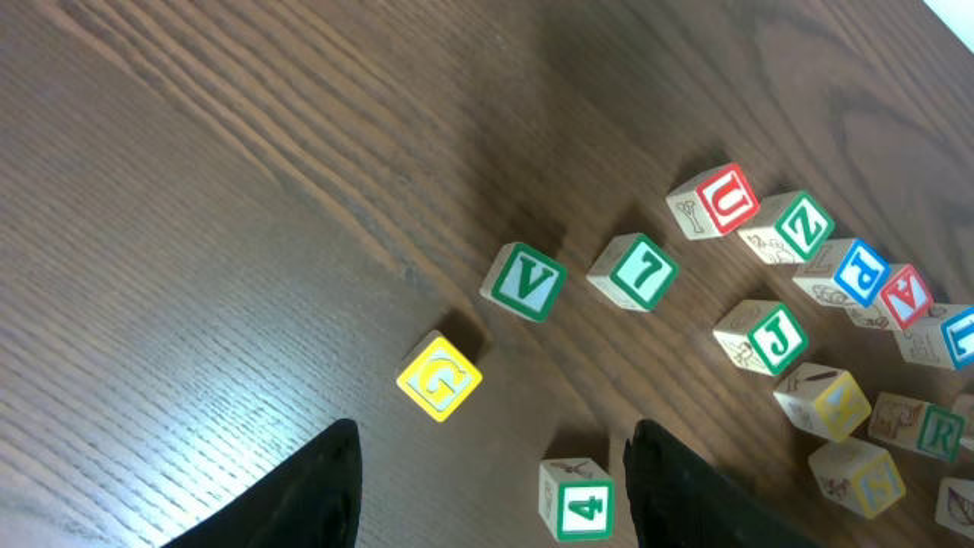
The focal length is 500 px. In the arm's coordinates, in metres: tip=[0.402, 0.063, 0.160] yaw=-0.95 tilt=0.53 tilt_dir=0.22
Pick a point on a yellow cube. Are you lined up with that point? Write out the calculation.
Yellow cube: pixel (442, 378)
Where the gripper would land: (422, 354)
Error right in the image ≈ 0.010 m
Error up in the image ≈ -0.011 m
Image right, in the arm's axes = (cos(yaw), sin(yaw)) = (cos(-0.95), sin(-0.95)) = (0.582, -0.813)
Image up, in the arm's axes = (-sin(yaw), cos(yaw)) = (0.813, 0.582)
Move = error right × image right + error up × image up = 0.010 × (0.582, -0.813) + (-0.011) × (0.813, 0.582) = (-0.003, -0.015) m
Target = tip + move = (0.402, 0.063) + (-0.003, -0.015) = (0.399, 0.048) m
Length of the move = √((-0.003)² + (-0.015)²) = 0.015 m
Lined up (within 0.02 m)? 0.015 < 0.02, so yes
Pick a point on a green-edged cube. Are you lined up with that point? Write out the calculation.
Green-edged cube: pixel (525, 279)
Where the gripper would land: (422, 354)
Error right in the image ≈ 0.050 m
Error up in the image ≈ 0.036 m
Image right, in the arm's axes = (cos(yaw), sin(yaw)) = (cos(-0.95), sin(-0.95)) = (0.582, -0.813)
Image up, in the arm's axes = (-sin(yaw), cos(yaw)) = (0.813, 0.582)
Move = error right × image right + error up × image up = 0.050 × (0.582, -0.813) + 0.036 × (0.813, 0.582) = (0.058, -0.020) m
Target = tip + move = (0.402, 0.063) + (0.058, -0.020) = (0.460, 0.043) m
Length of the move = √(0.058² + (-0.020)²) = 0.061 m
Lined up (within 0.02 m)? 0.061 ≥ 0.02, so no
